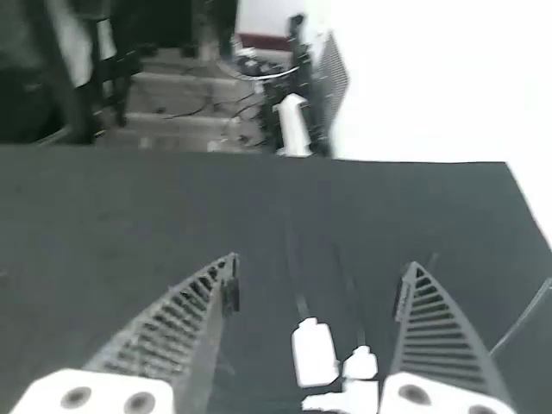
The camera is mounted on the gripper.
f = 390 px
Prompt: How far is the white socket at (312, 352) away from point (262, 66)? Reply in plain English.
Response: About 1.600 metres.

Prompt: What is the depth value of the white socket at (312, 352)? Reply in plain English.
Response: Looks like 0.378 metres.

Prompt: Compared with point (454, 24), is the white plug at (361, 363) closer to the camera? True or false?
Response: True

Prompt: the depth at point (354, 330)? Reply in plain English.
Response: Close to 0.401 metres.

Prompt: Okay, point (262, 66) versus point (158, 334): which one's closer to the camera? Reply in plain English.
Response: Point (158, 334) sits closer.

